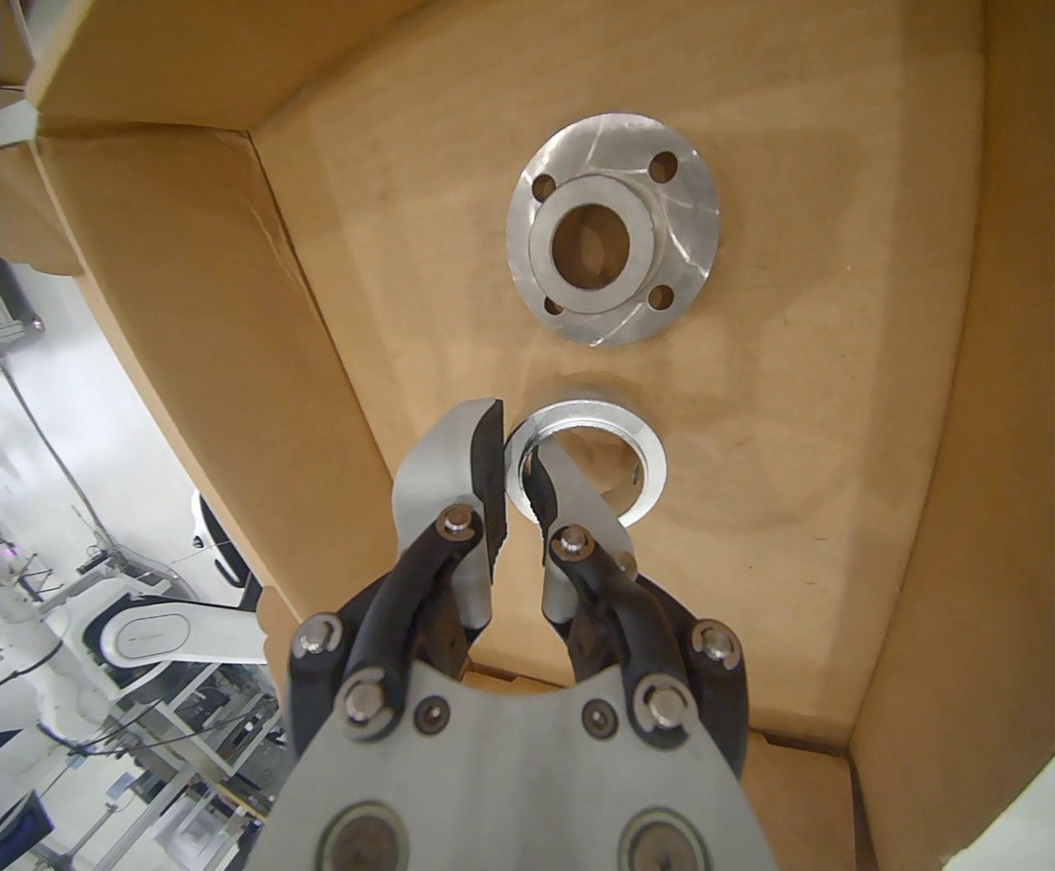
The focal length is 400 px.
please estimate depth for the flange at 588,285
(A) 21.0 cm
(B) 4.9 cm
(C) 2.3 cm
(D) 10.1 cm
(D)
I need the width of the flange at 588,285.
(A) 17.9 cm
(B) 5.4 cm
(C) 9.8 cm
(B)
